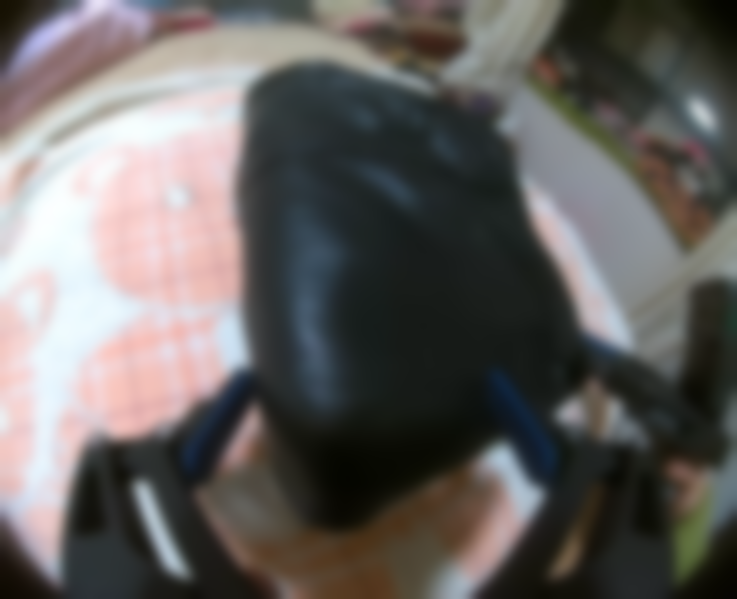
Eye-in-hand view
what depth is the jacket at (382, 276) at 10.0 cm
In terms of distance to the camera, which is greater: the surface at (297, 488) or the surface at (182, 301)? the surface at (182, 301)
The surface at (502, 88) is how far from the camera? 124.8 cm
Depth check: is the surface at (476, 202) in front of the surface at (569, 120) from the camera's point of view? yes
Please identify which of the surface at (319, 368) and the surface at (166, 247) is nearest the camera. the surface at (319, 368)
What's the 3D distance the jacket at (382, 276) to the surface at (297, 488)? 8.1 cm
